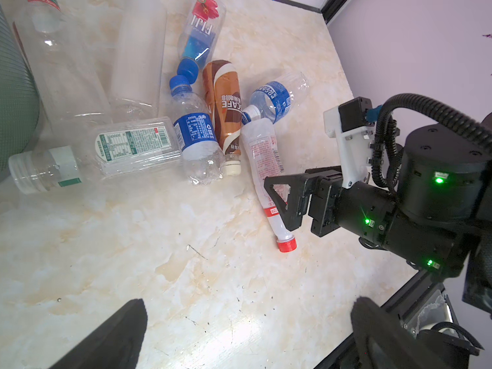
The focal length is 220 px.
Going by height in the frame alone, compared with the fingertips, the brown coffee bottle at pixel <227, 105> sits higher.
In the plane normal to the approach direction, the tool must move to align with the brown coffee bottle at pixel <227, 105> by 2.6 cm to the left and 4.2 cm up.
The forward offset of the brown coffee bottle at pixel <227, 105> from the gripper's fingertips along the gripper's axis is 28.6 cm.
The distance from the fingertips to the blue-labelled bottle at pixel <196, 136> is 23.9 cm.
